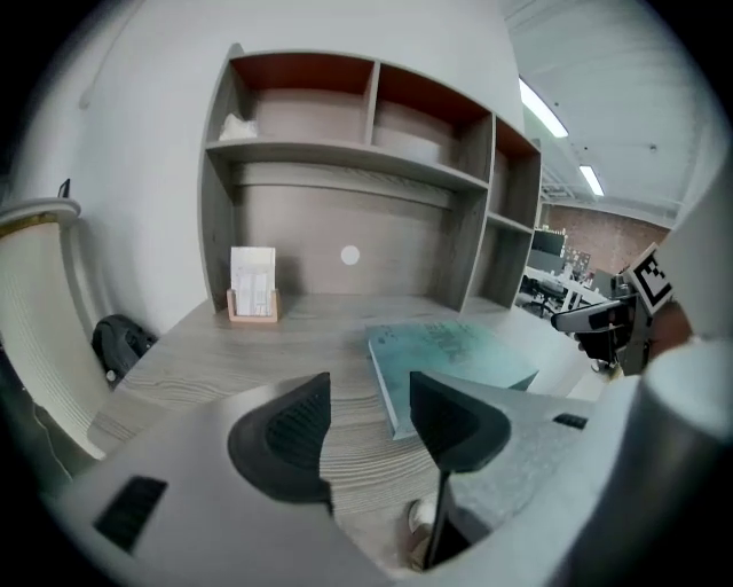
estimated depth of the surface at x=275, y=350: 24.8 cm.
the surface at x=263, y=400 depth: 5.5 cm.
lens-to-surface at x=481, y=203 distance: 35.9 cm.
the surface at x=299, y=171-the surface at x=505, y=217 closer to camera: The surface at x=299, y=171.
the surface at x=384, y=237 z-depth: 46.0 cm.
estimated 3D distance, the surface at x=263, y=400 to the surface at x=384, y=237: 45.4 cm.
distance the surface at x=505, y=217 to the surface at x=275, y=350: 78.6 cm.
